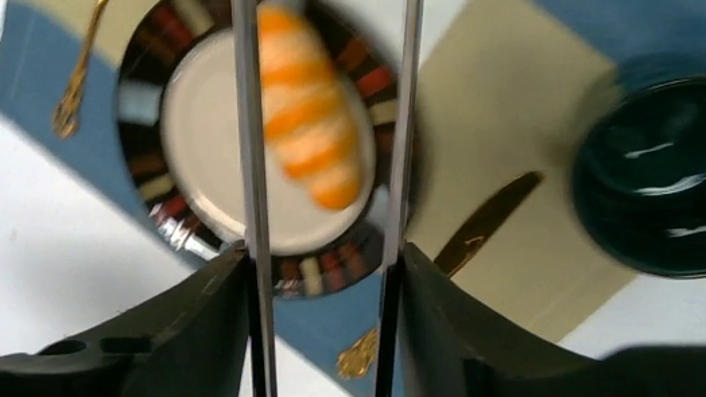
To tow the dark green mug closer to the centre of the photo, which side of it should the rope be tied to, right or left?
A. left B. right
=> A
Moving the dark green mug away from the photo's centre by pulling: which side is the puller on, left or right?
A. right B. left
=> A
